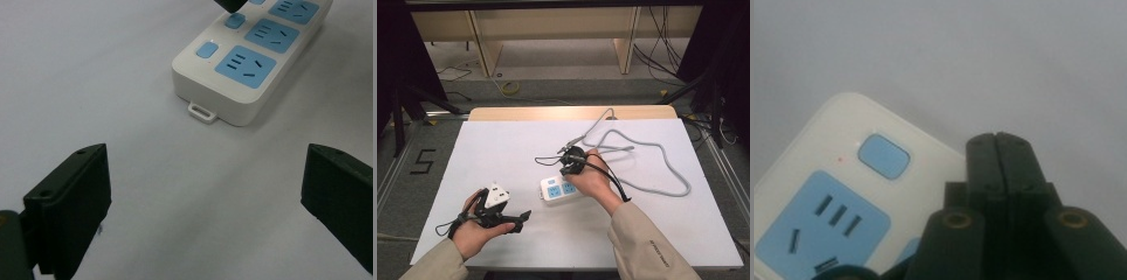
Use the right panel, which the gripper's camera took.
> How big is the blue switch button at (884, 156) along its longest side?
17 millimetres
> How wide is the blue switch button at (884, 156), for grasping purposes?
12 millimetres
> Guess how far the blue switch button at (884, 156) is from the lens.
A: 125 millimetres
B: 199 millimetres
A
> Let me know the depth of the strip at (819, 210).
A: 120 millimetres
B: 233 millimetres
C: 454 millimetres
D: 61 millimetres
A
